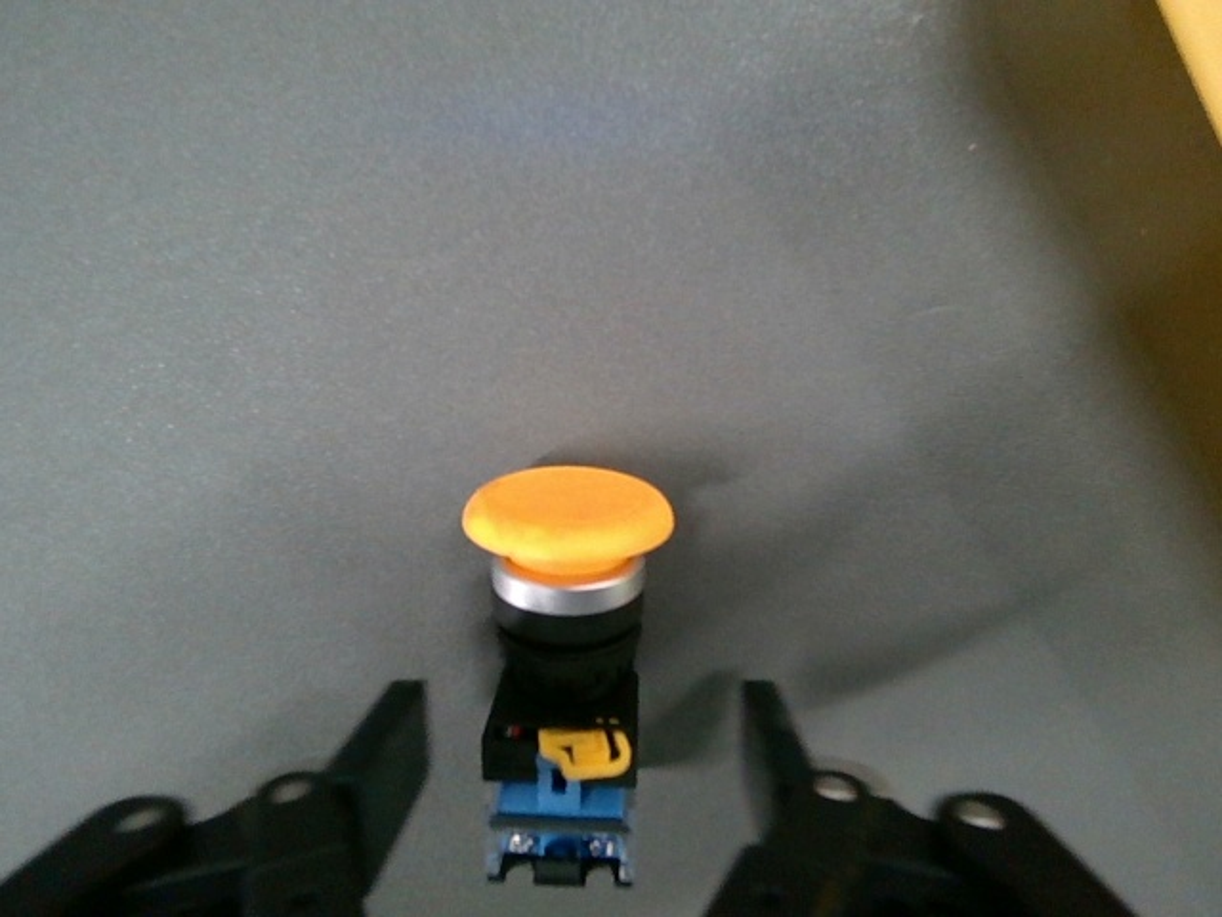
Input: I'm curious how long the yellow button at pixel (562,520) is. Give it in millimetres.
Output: 40
